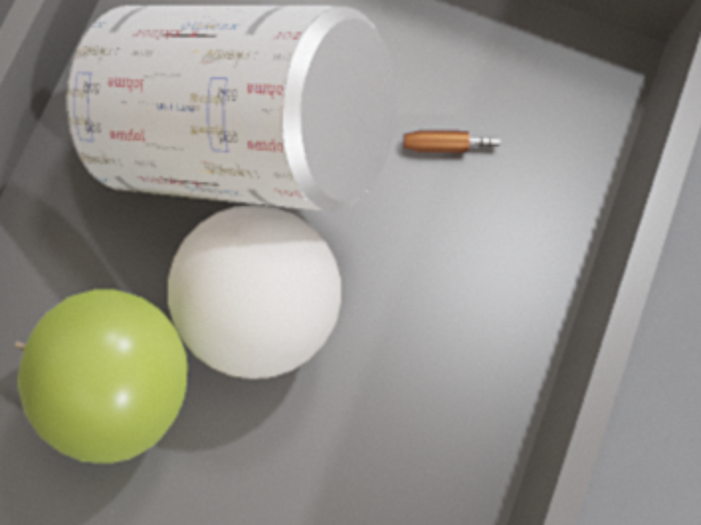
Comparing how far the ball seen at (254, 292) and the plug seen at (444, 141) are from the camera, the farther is the plug.
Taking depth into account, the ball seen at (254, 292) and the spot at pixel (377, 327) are 8.5 centimetres apart.
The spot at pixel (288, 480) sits 56.1 centimetres from the camera.
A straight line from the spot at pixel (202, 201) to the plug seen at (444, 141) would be 10.6 centimetres long.
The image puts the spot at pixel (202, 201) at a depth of 59.9 centimetres.
